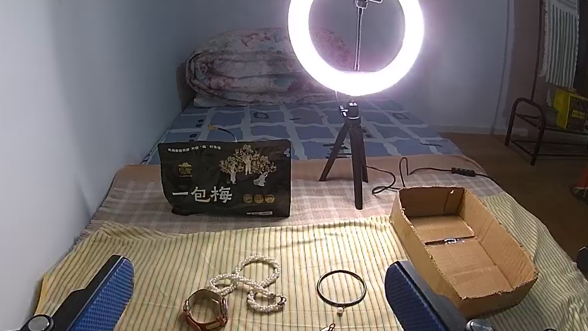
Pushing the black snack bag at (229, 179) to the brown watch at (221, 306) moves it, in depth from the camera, closer
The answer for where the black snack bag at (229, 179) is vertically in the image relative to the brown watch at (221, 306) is up.
